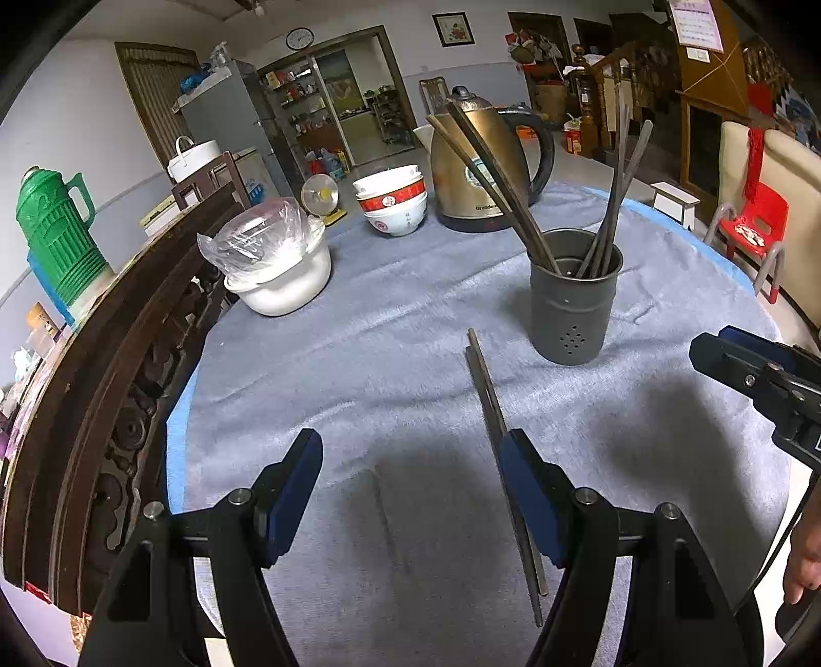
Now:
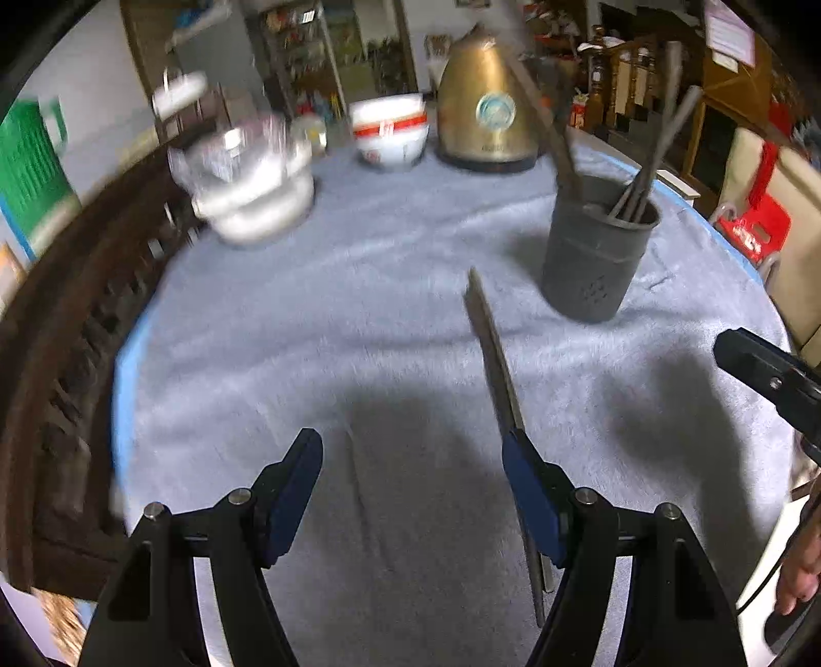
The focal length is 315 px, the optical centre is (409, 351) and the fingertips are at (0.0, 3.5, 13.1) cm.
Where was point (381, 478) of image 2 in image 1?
[403, 508]
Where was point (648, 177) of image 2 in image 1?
[611, 224]
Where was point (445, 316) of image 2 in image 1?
[449, 373]
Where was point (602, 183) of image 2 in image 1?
[573, 237]
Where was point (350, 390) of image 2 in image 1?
[374, 439]
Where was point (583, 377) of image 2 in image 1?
[569, 413]
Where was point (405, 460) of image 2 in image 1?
[422, 494]
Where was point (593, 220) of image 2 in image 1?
[560, 279]
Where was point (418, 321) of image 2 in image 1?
[427, 379]
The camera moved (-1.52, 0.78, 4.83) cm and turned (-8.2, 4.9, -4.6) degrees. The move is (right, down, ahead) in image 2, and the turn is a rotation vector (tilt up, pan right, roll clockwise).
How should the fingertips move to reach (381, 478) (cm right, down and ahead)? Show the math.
Match in image 1: (403, 508)
Lens distortion: too large to triangulate
Depth by eye ≈ 18.0 cm
Right of the camera ≈ -1.7 cm
Down from the camera ≈ 7.7 cm
From the fingertips = (right, down, depth) - fingertips = (-1.7, 7.7, 18.0) - (0.0, 3.5, 13.1) = (-1.7, 4.2, 4.9) cm
If I closed now, would that point be between the fingertips? no
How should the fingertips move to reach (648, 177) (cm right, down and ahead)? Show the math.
Match in image 1: (611, 224)
Lens distortion: too large to triangulate
Depth by eye ≈ 14.6 cm
Right of the camera ≈ 16.8 cm
Down from the camera ≈ -12.2 cm
From the fingertips = (right, down, depth) - fingertips = (16.8, -12.2, 14.6) - (0.0, 3.5, 13.1) = (16.8, -15.7, 1.5) cm
If I closed now, would that point be between the fingertips? no
